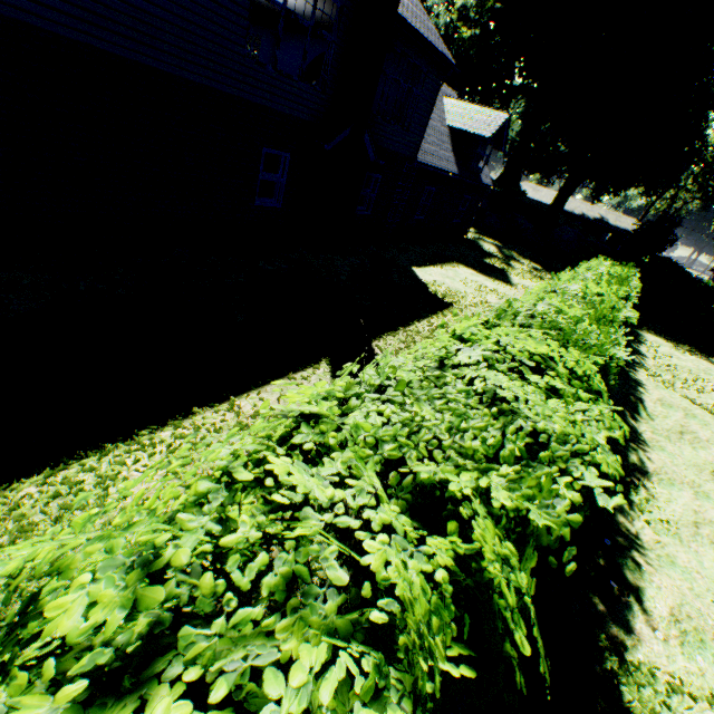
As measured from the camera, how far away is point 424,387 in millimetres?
3451

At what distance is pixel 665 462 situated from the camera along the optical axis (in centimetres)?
809

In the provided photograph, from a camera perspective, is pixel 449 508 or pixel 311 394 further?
pixel 311 394

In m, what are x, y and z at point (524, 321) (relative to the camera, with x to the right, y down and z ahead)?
(2.87, -0.60, 6.10)

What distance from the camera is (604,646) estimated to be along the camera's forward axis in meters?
3.96

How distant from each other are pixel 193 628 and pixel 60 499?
3351 millimetres

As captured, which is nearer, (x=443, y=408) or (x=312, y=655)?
(x=312, y=655)

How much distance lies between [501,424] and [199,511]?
241cm

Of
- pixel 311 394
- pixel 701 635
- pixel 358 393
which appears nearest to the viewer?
pixel 311 394

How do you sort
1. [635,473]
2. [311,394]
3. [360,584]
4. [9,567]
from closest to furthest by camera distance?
[9,567]
[311,394]
[360,584]
[635,473]

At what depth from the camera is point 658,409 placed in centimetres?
1008

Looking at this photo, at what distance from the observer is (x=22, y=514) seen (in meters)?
3.36

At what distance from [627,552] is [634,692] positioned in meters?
2.09

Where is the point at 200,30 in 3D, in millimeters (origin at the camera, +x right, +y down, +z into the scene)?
(-3338, -6948, 7602)

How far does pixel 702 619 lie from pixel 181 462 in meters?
6.82

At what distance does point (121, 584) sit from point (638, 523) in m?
7.89

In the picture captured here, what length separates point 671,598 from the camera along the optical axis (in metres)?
4.80

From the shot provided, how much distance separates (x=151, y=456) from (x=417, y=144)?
15971mm

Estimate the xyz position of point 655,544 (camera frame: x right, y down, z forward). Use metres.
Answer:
(4.94, 3.11, 5.91)

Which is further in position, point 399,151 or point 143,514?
point 399,151

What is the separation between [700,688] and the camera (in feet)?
12.8

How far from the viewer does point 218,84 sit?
840 cm

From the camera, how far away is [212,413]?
510cm
